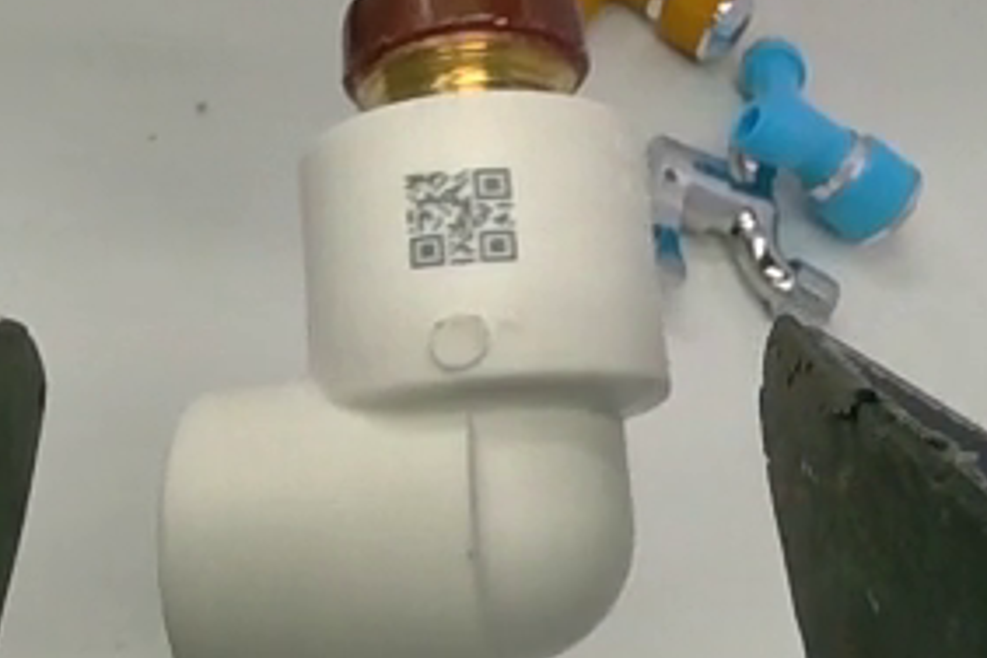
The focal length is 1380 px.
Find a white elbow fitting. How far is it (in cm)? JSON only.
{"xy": [393, 526], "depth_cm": 12.8}
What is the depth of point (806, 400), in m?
0.133
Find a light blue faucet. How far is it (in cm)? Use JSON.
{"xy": [862, 187], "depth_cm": 52.1}
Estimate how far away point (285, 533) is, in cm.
13.0
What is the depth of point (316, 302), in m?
0.142
